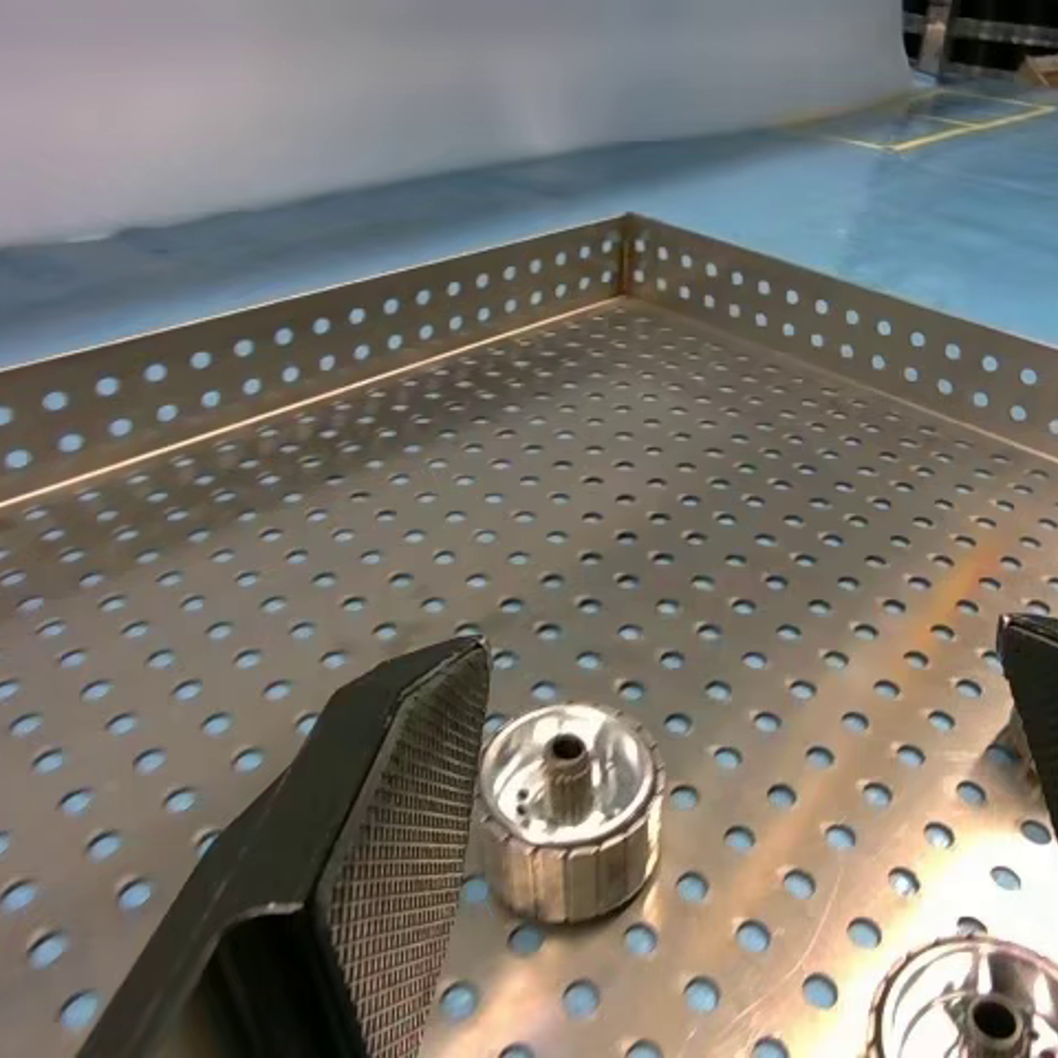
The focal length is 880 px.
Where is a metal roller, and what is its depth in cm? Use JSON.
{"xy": [569, 772], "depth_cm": 16.6}
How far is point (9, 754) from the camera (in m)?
0.203
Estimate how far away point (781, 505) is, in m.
0.317
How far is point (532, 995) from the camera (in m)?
0.169
